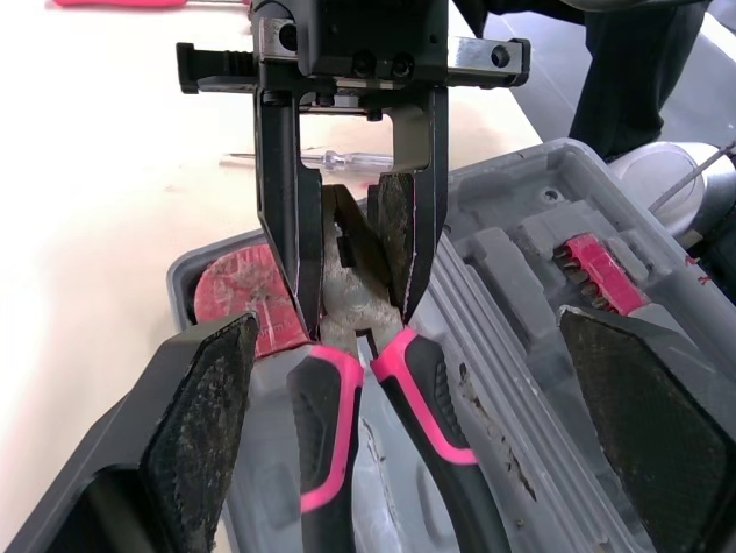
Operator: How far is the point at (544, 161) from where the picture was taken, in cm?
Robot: Approx. 27 cm
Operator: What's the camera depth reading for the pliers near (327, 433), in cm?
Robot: Approx. 12 cm
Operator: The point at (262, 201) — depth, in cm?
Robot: Approx. 12 cm
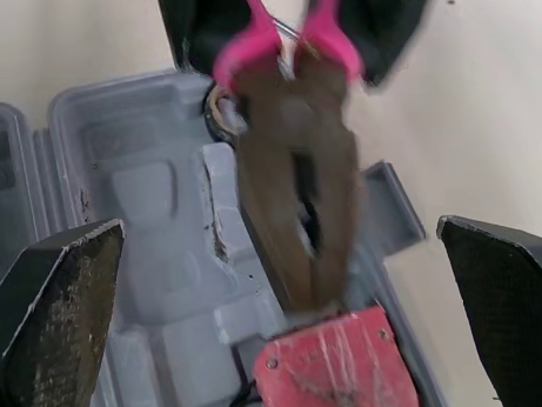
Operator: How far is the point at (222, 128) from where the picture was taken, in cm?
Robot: Approx. 22 cm
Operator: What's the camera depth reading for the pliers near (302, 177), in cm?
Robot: Approx. 10 cm
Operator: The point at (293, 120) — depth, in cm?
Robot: Approx. 10 cm
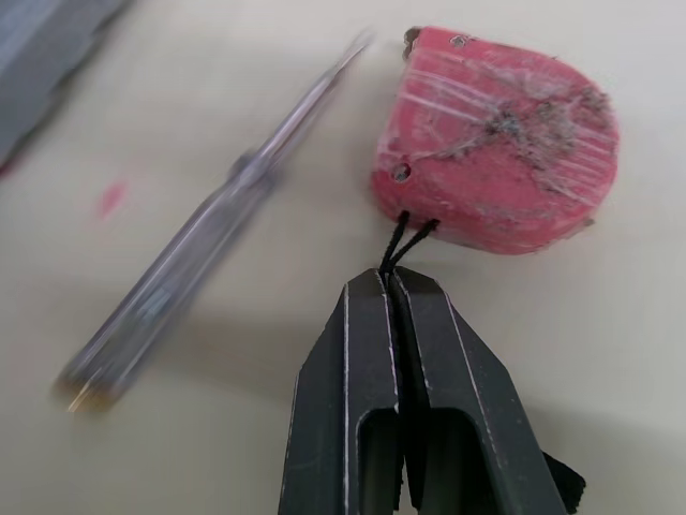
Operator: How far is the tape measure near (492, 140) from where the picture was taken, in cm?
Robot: Approx. 10 cm
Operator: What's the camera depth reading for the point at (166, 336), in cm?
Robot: Approx. 11 cm
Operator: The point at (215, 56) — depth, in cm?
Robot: Approx. 15 cm
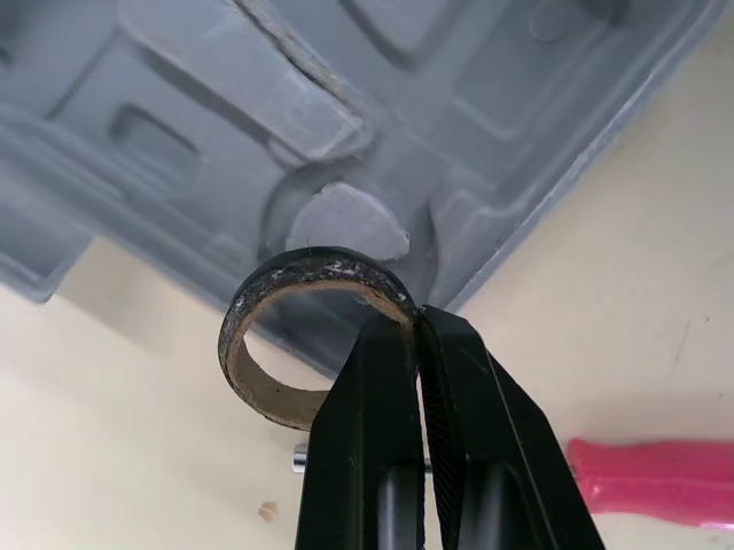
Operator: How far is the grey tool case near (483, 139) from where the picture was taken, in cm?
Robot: Approx. 11 cm
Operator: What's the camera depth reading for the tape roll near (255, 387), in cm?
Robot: Approx. 10 cm
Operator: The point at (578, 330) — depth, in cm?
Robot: Approx. 13 cm
